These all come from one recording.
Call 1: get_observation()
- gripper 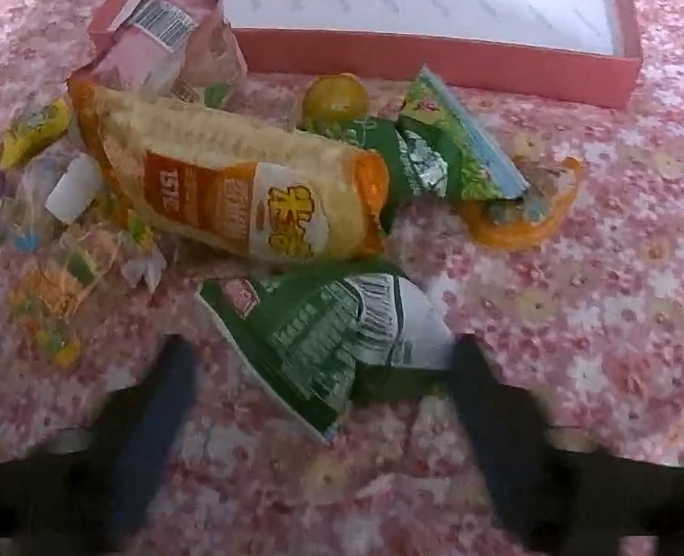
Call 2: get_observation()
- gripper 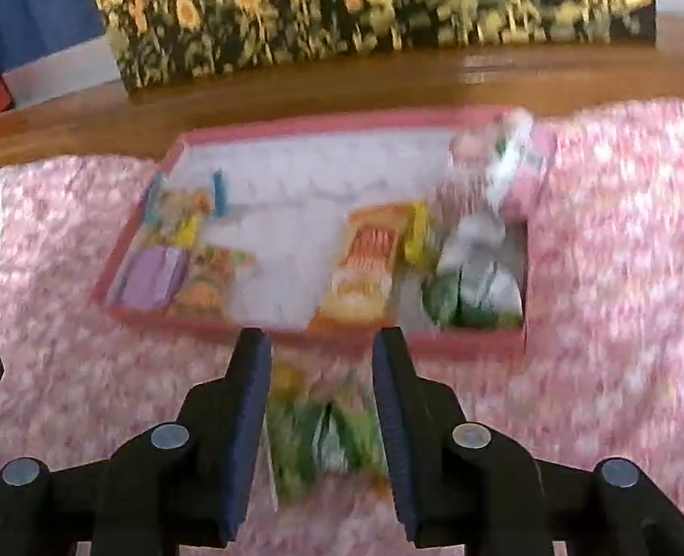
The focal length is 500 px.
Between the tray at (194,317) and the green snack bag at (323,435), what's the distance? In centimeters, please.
11.9 cm
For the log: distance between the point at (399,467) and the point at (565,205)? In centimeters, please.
26.8 cm
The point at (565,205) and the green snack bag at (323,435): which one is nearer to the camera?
The green snack bag at (323,435)
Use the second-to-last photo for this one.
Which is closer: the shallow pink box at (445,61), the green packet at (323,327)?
The green packet
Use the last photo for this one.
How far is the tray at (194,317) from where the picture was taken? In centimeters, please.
29.1 cm
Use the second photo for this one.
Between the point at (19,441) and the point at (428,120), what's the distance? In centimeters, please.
36.9 cm
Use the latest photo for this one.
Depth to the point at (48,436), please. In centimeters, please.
27.2 cm
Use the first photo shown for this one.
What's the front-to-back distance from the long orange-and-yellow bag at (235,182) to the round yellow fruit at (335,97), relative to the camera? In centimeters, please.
6.4 cm
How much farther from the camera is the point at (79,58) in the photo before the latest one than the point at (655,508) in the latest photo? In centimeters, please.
18.9 cm
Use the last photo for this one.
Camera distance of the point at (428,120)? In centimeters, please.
34.2 cm
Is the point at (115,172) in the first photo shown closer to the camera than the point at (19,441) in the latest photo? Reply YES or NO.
YES
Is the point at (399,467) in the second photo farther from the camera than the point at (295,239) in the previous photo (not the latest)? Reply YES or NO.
NO
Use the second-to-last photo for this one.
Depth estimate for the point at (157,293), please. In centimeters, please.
16.6 cm
